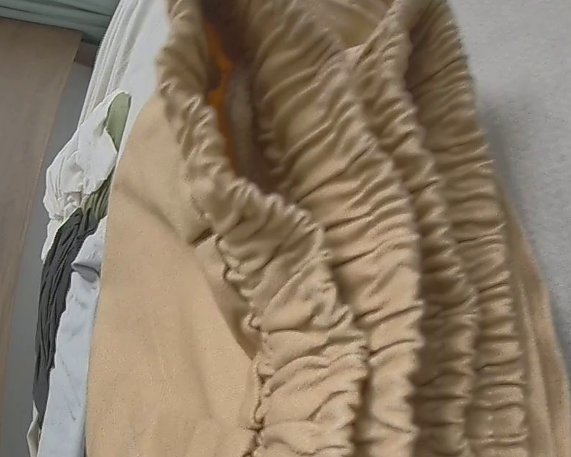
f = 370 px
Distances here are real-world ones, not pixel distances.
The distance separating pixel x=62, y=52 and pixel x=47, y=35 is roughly 9.6 centimetres.
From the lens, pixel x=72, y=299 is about 40.3 centimetres away.
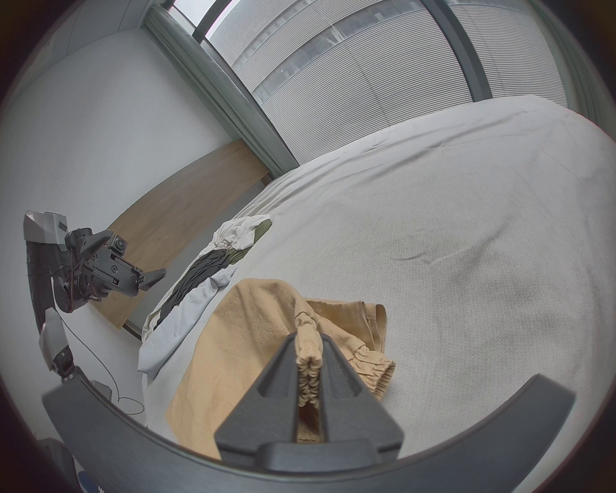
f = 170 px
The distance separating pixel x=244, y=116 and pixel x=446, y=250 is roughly 143.0 centimetres.
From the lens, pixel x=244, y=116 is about 99.4 centimetres away.
